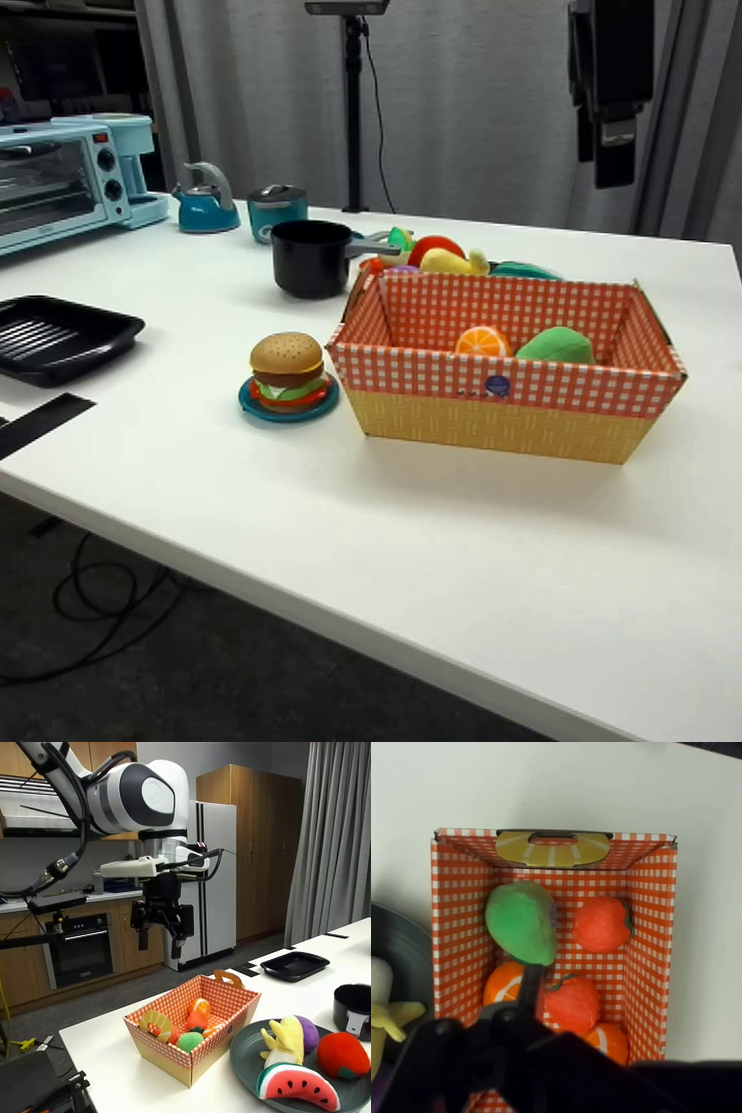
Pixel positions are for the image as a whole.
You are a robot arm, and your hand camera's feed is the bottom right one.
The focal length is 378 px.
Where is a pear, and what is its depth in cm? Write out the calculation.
Location: (521, 920)
Edges: (519, 881), (521, 963)
Apparent size = √((521 - 519)² + (963 - 881)²) = 82 px
Real size ≈ 7.4 cm
Distance = focal length × real size / apparent size = 378 × 7.4 / 82 = 34.1 cm
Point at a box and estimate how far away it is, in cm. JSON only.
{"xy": [651, 947], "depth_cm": 30.8}
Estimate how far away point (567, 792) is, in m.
0.364
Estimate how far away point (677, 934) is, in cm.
38.7
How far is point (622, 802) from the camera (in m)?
0.365
